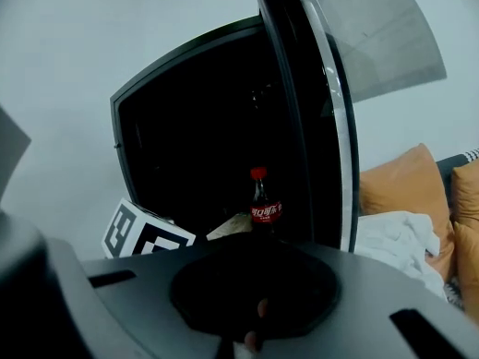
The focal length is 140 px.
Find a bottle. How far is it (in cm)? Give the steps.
Location: (266, 210)
Edge pixels: (253, 200), (277, 200)
Span in the image = 277 - 253 = 24 px
Actual span ~ 4.2 cm
Depth = focal length * actual span / span in the image = 140 * 4.2 / 24 = 24.5 cm
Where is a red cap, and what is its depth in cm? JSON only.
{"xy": [257, 173], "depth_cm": 23.5}
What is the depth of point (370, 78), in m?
0.067
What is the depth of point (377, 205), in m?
0.322
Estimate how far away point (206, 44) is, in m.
0.151
